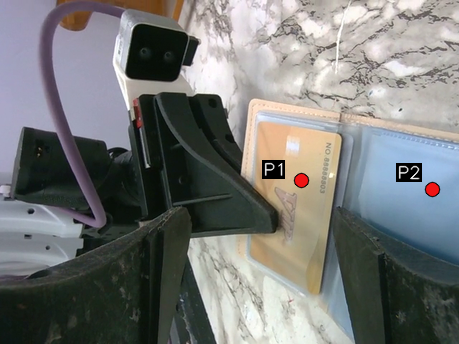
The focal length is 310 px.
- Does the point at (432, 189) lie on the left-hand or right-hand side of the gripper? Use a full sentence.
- Measured against the claw, the point at (432, 189) lies right.
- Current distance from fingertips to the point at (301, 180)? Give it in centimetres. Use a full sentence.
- The Euclidean distance from the gripper fingertips to the point at (301, 180) is 2.8 cm.
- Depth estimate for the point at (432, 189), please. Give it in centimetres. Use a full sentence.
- The depth at the point at (432, 189) is 11.1 cm.
